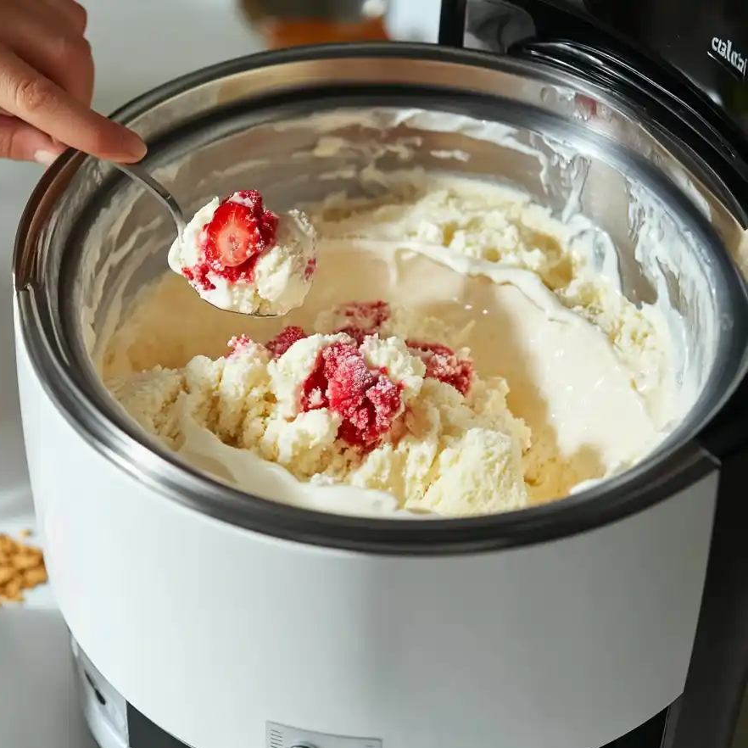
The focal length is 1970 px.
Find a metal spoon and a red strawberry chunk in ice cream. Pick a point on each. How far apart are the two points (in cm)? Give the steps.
Metal spoon: at (174, 213), depth ≈ 62.4 cm
Red strawberry chunk in ice cream: at (234, 241), depth ≈ 60.5 cm
Gap in the image plane ≈ 2.1 cm
Depth gap = 62.4 − 60.5 = 1.9 cm
Total distance = √(gap in the image plane² + depth gap²) = √(2.1² + 1.9²) = 2.8 cm
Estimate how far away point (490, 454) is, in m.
0.571
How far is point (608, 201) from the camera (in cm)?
63.9
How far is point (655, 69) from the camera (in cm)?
59.8
